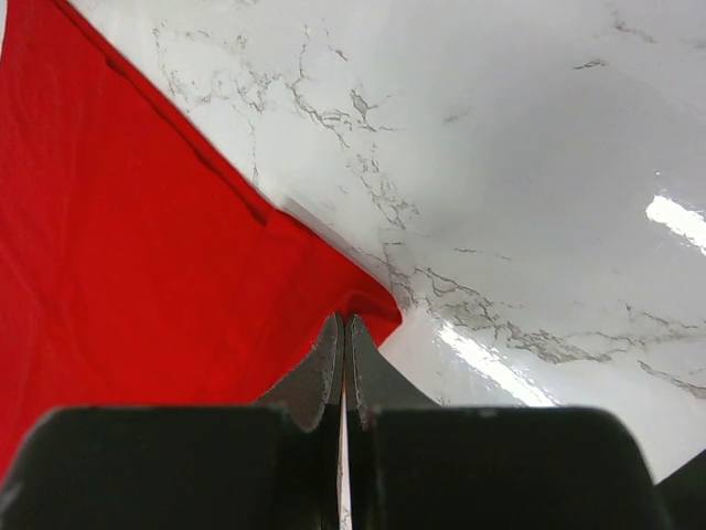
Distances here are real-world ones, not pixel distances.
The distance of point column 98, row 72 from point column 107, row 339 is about 16.8 cm.
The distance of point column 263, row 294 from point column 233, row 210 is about 4.5 cm.
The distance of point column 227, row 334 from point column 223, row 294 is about 2.2 cm.
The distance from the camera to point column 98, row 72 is 24.6 cm.
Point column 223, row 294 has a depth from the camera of 23.1 cm.
